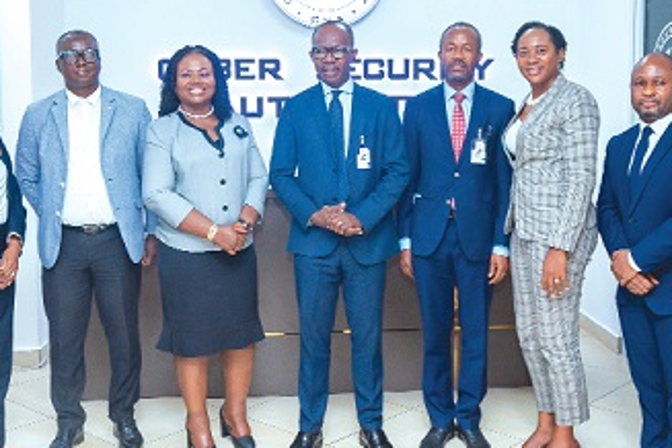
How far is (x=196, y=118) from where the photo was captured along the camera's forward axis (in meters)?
3.35

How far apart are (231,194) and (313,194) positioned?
34cm

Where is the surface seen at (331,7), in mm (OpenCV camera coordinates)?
(-31, -1476, 5593)

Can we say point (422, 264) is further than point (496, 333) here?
No

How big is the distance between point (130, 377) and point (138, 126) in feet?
3.58

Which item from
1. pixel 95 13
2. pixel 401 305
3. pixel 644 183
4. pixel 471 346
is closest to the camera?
pixel 644 183

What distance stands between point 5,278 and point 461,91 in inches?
78.2

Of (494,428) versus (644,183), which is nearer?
(644,183)

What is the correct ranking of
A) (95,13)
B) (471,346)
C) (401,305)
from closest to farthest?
(471,346) → (401,305) → (95,13)

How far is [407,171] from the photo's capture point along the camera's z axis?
343cm

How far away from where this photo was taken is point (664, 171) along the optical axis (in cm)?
295

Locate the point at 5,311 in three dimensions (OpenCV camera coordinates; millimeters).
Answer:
(-1329, 351, 3253)

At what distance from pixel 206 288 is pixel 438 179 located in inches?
41.1

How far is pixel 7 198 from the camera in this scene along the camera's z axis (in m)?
3.23

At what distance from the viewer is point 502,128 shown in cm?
344

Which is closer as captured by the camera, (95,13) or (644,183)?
(644,183)

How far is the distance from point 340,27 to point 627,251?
139 centimetres

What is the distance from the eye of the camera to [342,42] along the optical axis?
132 inches

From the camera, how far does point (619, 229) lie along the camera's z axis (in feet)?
10.3

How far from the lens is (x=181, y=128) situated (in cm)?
332

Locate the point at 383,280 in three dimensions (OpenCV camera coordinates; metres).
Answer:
(0.19, 0.23, 3.47)

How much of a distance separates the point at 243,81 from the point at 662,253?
3.40m

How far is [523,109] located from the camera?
337 centimetres
